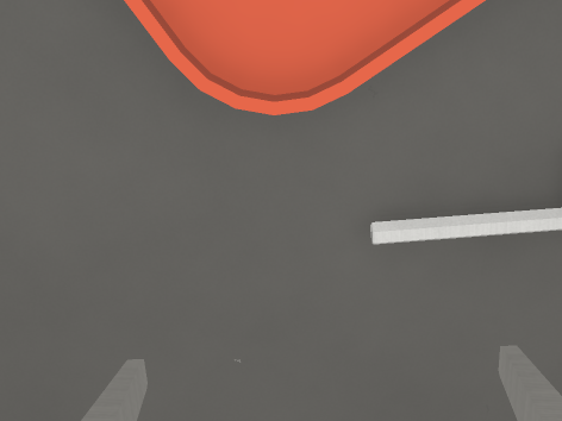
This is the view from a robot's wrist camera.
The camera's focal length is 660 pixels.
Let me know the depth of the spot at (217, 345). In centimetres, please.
It's 23.8 centimetres away.
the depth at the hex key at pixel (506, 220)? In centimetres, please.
Estimated at 21.2 centimetres.
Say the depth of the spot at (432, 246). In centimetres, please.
I'd say 22.3 centimetres.
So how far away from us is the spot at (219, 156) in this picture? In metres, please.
0.212 metres or so.
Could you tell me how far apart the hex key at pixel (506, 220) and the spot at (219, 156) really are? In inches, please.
It's about 3.7 inches.
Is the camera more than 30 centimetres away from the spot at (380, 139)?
No
